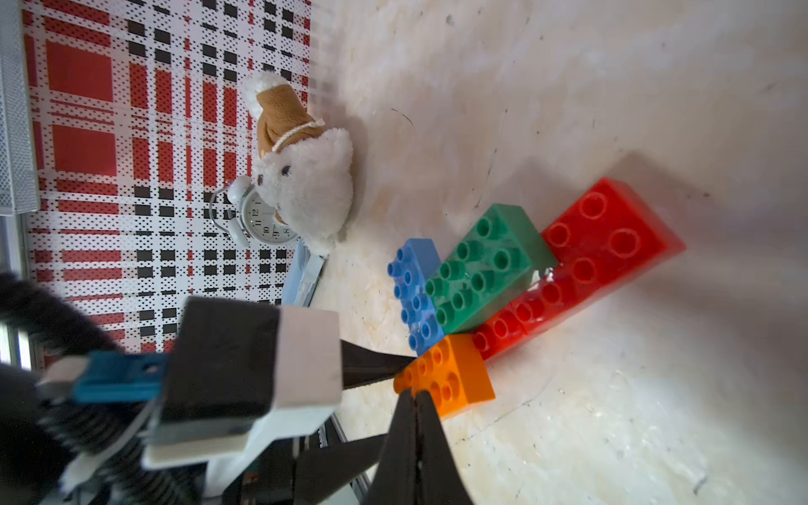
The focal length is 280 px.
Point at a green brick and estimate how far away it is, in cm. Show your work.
Location: (486, 270)
Opposite edges: (461, 242), (508, 302)
Size in the image = √((508 − 461)² + (302 − 242)²) = 76 px
Physical size ≈ 3.2 cm
Depth = focal length × physical size ÷ size in the image = 280 × 3.2 ÷ 76 = 11.8 cm
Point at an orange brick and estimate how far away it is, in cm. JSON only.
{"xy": [447, 372], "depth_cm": 14.6}
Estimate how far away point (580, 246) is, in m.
0.107
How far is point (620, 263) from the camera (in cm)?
9.6
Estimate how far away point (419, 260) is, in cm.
18.0
